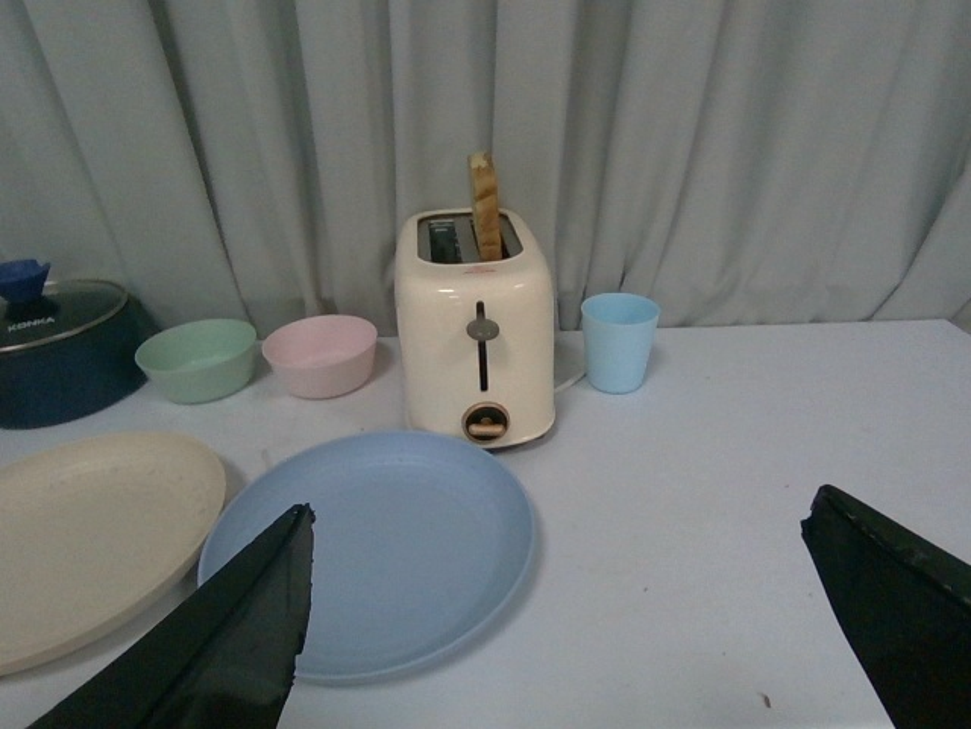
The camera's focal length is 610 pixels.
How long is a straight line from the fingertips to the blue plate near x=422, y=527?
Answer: 37.2 cm.
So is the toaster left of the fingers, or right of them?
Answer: Left.
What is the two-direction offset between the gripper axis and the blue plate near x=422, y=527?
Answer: 5.7 cm to the left; 26.0 cm down.
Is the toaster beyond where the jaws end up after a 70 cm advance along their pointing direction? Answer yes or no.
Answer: No.
